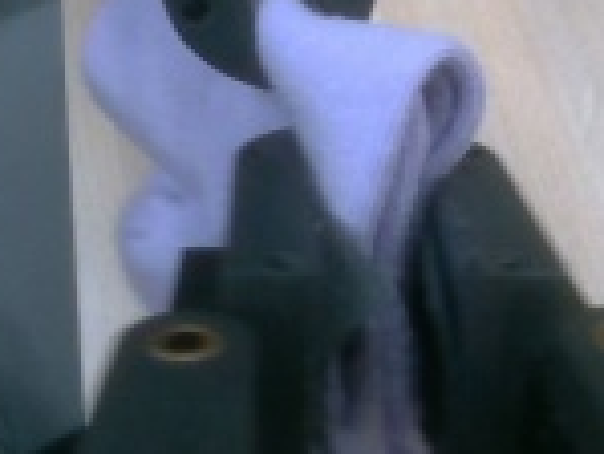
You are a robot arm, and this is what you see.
### At what distance from the camera does pixel (297, 168) appear?
Somewhere near 3.6 inches.

### Pixel (310, 261) — depth?
I'd estimate 3.0 inches.

### Give me the range from the camera to pixel (476, 447).
About 3.1 inches.

### Am I right that pixel (472, 326) is closer to the camera than pixel (46, 70), or not? Return a boolean.
true

